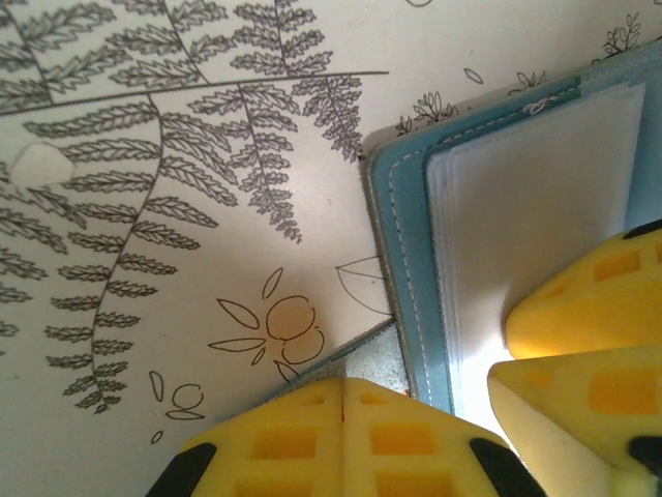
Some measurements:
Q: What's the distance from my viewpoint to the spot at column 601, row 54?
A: 9.8 centimetres
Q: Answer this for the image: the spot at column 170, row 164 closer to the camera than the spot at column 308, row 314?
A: Yes
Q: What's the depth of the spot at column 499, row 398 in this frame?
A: 8.6 centimetres
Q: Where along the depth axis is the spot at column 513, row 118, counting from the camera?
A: 8.6 centimetres
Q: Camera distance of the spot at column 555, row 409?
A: 6.9 centimetres
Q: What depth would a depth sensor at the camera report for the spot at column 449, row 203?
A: 8.4 centimetres
